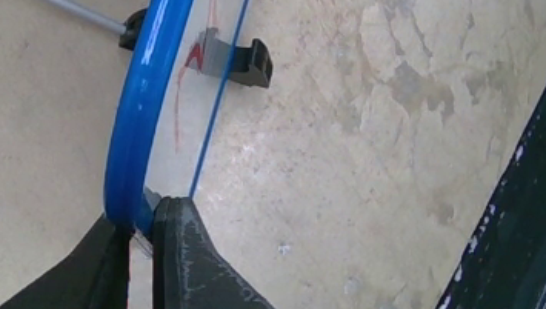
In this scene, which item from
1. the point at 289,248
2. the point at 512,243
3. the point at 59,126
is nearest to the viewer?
the point at 59,126

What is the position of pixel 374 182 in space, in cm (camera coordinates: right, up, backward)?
(5.3, -1.4, -37.0)

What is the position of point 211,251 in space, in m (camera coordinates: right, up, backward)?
(-0.010, -0.016, -0.109)

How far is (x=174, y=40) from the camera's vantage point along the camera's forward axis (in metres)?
0.089

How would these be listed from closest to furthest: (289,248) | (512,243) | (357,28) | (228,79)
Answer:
(228,79) → (289,248) → (357,28) → (512,243)

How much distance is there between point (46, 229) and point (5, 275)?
2.5 centimetres

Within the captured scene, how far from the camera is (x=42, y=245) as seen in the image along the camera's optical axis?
0.904 ft

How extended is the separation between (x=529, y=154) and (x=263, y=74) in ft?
0.666

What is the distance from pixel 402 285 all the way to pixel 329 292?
47mm

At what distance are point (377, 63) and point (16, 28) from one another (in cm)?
19.9

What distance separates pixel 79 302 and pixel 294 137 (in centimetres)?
26.6

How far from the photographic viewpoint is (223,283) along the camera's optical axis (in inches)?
3.72

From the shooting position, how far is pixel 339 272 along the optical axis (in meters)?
0.353

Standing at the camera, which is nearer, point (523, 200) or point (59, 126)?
point (59, 126)

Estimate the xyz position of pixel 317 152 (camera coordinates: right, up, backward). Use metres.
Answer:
(0.022, 0.001, -0.353)

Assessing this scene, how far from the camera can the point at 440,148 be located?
1.300 ft

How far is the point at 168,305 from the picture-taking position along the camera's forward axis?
87mm

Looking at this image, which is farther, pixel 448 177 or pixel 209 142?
pixel 448 177

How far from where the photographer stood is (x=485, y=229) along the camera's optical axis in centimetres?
40.6

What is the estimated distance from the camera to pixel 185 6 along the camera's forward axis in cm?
9.0

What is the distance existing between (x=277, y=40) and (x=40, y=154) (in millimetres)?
138

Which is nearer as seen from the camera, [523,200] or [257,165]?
[257,165]

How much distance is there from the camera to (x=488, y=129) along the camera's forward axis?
0.417 meters
